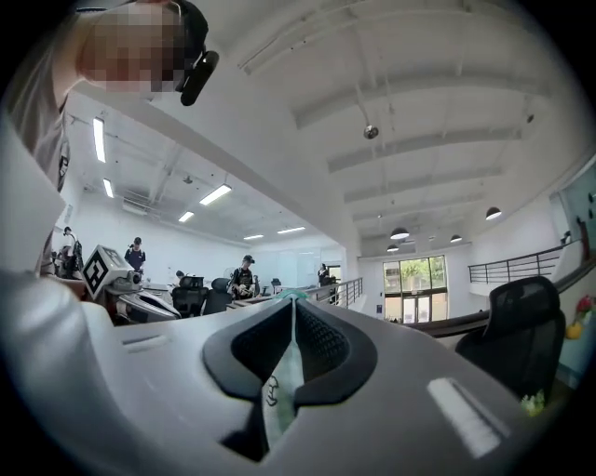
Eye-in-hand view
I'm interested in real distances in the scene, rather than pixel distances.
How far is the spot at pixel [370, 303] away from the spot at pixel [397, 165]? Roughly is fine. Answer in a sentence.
distance from the spot at pixel [370, 303] to the spot at pixel [397, 165] is roughly 6.3 m
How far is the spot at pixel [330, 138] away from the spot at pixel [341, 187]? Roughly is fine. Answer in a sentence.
distance from the spot at pixel [330, 138] to the spot at pixel [341, 187] is roughly 1.7 m
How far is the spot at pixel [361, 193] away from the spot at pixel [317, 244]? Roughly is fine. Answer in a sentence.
distance from the spot at pixel [361, 193] to the spot at pixel [317, 244] is roughly 2.7 m
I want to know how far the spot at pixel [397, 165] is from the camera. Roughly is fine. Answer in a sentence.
The distance from the camera to the spot at pixel [397, 165] is 2.9 m.
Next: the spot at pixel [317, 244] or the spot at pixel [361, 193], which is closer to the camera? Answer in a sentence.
Between the spot at pixel [361, 193] and the spot at pixel [317, 244], the nearer to the camera turns out to be the spot at pixel [361, 193].
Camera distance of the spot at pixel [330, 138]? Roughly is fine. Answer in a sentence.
The spot at pixel [330, 138] sits 2.5 m from the camera.
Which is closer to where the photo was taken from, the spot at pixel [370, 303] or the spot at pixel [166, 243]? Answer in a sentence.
Comparing how far the spot at pixel [370, 303] and the spot at pixel [166, 243] are from the camera, the nearer is the spot at pixel [166, 243].
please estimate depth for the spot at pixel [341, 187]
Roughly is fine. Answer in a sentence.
From where the picture was taken, the spot at pixel [341, 187] is about 4.0 m away.
